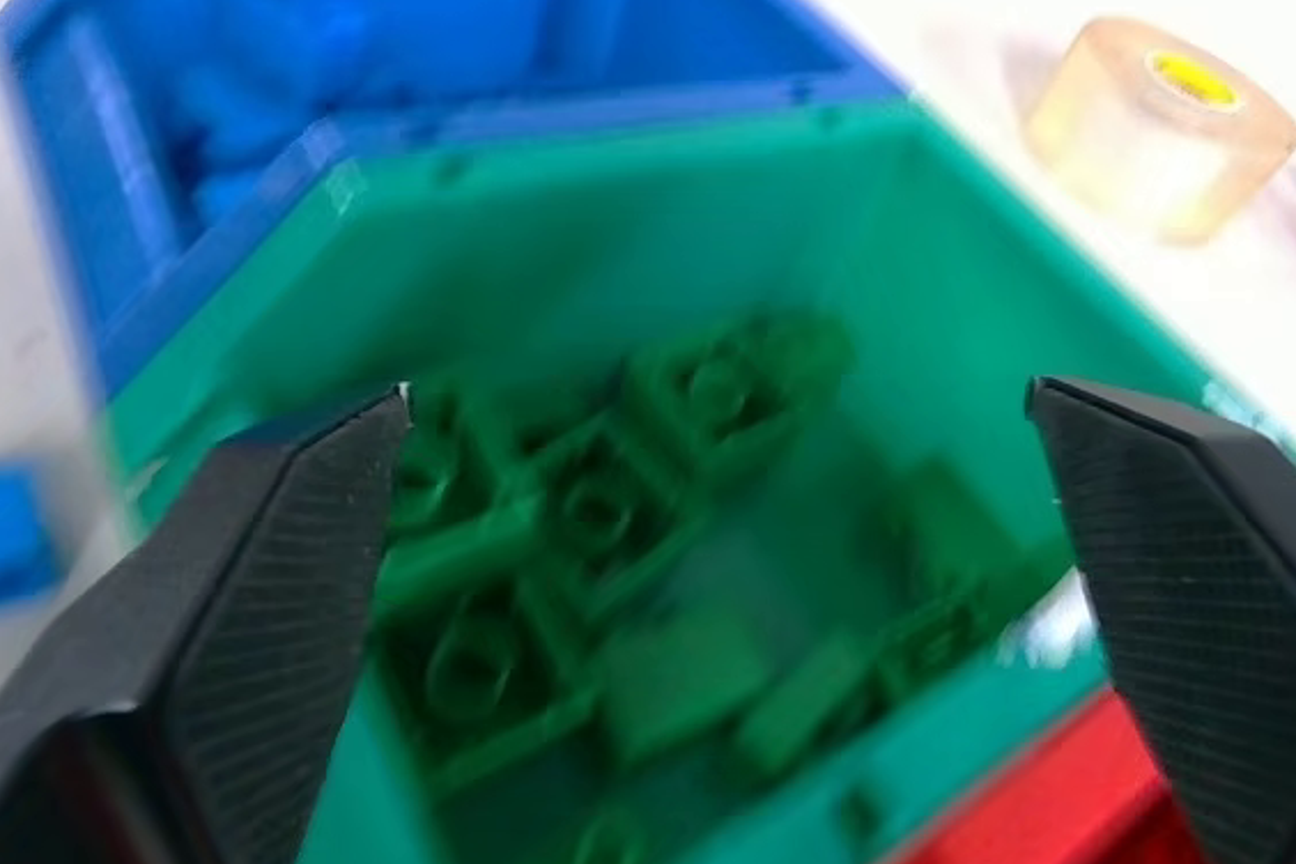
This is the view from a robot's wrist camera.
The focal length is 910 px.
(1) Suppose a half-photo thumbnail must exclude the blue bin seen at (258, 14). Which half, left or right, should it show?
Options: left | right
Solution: right
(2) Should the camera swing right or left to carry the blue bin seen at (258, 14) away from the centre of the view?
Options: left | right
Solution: right
